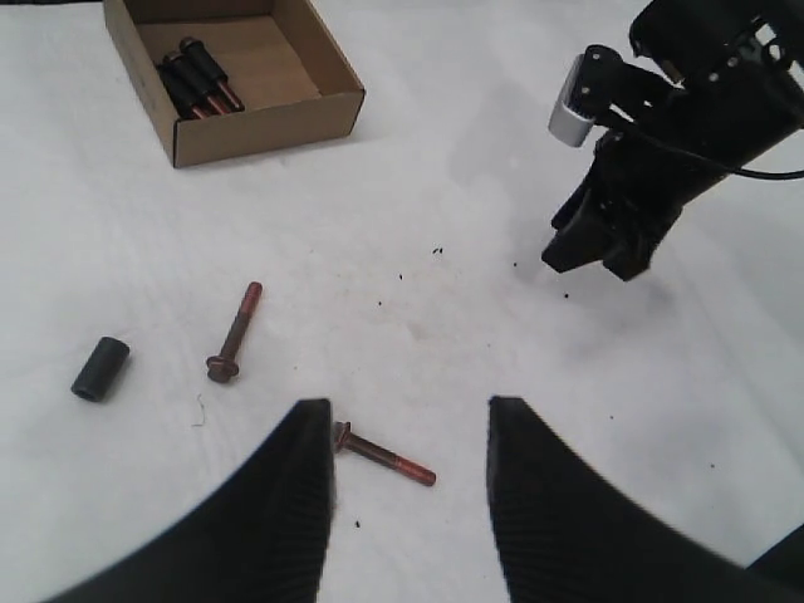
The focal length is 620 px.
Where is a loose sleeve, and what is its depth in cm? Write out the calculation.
Location: (101, 368)
Edge pixels: (87, 361), (116, 378)
Size in the image = √((116 − 87)² + (378 − 361)²) = 34 px
Actual size ≈ 1.8 cm
Depth = focal length × actual size / size in the image = 620 × 1.8 / 34 = 32.8 cm
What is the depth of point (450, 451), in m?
0.41
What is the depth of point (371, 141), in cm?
53.7
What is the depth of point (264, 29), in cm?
55.8
